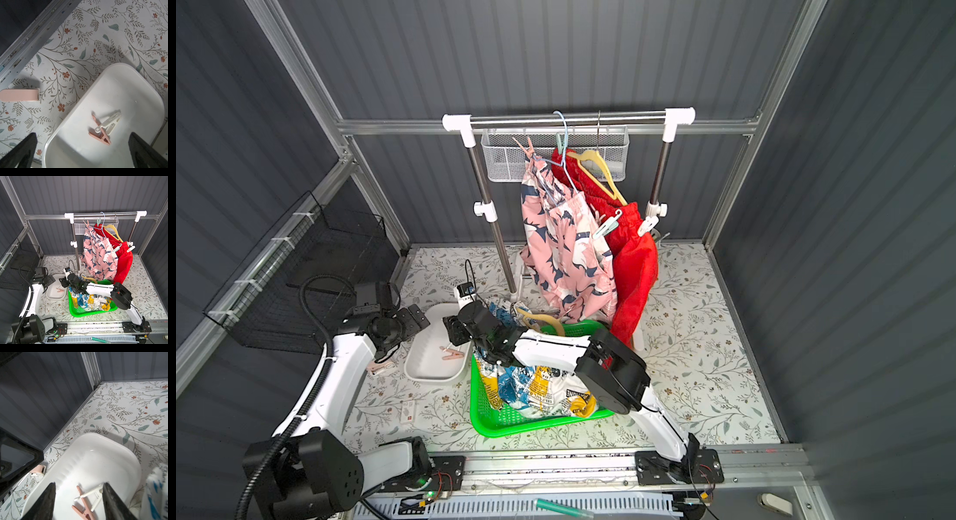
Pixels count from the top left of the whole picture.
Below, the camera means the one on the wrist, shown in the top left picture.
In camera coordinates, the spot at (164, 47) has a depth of 11.4 inches.
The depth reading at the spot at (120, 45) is 10.3 inches.
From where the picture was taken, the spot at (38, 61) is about 8.8 inches away.
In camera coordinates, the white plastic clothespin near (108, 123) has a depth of 8.7 inches.
